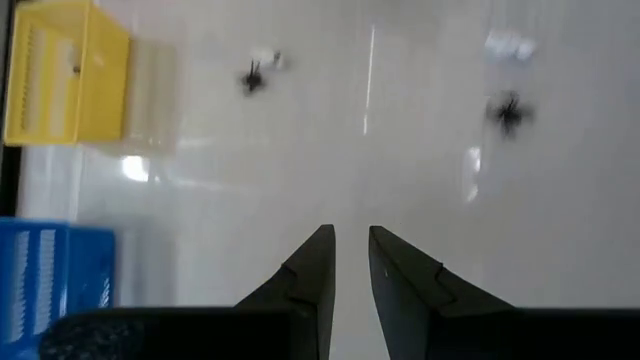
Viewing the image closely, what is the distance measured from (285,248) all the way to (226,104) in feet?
0.509

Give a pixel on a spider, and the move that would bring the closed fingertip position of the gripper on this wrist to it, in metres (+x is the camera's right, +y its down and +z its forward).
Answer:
(510, 112), offset (0.131, -0.072, 0.131)

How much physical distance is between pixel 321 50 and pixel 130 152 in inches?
9.66

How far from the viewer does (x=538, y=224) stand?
23.2 cm

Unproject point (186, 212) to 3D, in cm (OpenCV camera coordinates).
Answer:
(-14.2, 3.1, 33.6)

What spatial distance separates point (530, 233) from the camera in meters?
0.234

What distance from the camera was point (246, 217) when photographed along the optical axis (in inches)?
12.29

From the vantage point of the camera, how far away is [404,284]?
0.234 ft

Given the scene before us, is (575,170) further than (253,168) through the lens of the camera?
No

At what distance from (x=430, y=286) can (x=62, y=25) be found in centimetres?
49.3

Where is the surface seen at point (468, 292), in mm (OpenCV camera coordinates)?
(29, 22, 64)

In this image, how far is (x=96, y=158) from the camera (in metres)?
0.384

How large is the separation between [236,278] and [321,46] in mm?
233

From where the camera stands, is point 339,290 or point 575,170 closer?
point 575,170

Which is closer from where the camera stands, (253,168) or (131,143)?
(253,168)

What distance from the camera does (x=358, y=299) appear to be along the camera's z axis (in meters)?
0.273

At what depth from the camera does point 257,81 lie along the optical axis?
31.3 cm

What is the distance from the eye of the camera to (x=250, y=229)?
0.310 metres
